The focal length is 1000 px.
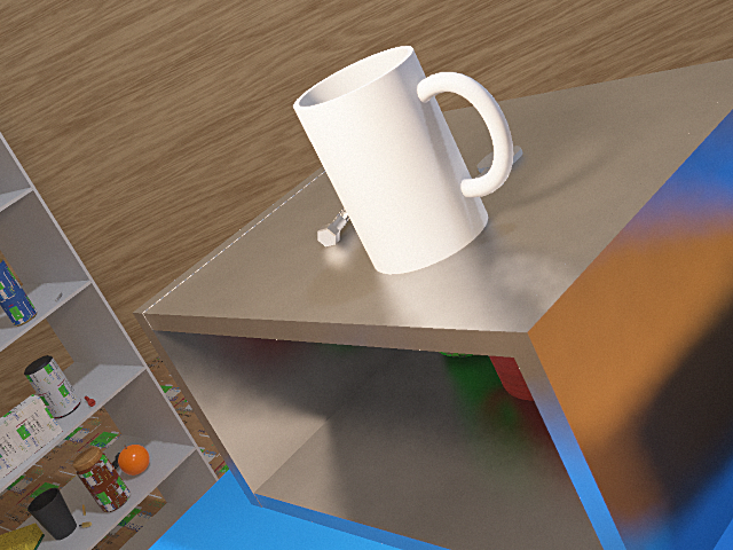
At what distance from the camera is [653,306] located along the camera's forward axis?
1.598ft

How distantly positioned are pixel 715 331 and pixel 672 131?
0.363ft

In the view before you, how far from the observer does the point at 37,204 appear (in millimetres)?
1995

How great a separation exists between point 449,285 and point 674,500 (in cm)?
15.2

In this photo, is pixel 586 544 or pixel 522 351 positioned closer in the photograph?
pixel 522 351

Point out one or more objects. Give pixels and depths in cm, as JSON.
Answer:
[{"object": "bolt", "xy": [332, 230], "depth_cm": 62.6}, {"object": "mug", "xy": [402, 157], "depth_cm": 51.3}]

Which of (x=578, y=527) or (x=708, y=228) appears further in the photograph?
(x=578, y=527)

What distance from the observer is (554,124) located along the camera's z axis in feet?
2.11

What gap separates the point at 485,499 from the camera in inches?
24.24

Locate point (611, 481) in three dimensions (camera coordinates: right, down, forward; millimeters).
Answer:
(112, 95, 464)

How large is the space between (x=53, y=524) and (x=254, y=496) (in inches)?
59.09

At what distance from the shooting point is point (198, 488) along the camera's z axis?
233.6 centimetres

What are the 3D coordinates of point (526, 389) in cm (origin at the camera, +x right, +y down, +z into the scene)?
(10.8, 7.7, 68.3)

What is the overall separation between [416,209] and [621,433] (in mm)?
152

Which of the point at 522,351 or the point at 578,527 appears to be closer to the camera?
the point at 522,351

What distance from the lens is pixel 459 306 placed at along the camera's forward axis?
18.78 inches

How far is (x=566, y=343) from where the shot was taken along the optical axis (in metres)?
0.44

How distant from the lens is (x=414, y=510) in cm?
63.7
